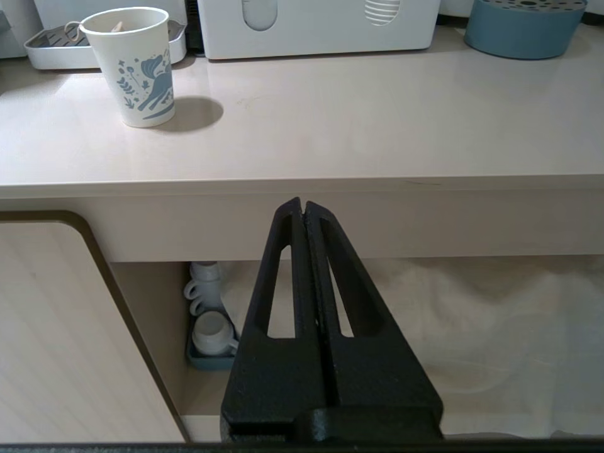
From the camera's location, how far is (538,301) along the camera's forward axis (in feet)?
2.099

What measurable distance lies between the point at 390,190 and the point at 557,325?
47.7 cm

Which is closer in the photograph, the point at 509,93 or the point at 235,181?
the point at 235,181

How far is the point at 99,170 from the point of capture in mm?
338

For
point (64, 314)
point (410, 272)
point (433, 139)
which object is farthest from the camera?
point (410, 272)

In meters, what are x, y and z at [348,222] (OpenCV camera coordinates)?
(0.041, -0.004, 0.369)

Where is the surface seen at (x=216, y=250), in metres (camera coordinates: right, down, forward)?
(-0.084, 0.023, 0.394)

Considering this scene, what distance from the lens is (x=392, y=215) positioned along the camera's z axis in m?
0.367

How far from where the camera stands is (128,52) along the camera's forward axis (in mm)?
331

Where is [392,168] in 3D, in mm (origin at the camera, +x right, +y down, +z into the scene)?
(75, -49, 345)

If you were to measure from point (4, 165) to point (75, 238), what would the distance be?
0.292ft

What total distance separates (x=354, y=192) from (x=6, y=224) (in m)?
0.309

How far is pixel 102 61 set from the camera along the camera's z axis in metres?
0.340

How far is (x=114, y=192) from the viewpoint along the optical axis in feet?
1.086

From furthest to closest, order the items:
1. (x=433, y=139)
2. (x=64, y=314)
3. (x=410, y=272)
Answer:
(x=410, y=272) → (x=64, y=314) → (x=433, y=139)

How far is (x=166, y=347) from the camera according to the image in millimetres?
602

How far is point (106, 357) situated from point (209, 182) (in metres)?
0.318

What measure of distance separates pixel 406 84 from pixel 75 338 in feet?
1.588

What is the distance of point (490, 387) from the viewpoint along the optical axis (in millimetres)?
692

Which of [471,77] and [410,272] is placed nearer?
[471,77]

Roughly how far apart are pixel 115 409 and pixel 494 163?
617 millimetres

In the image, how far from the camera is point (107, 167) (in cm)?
34.1

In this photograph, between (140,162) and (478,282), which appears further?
(478,282)
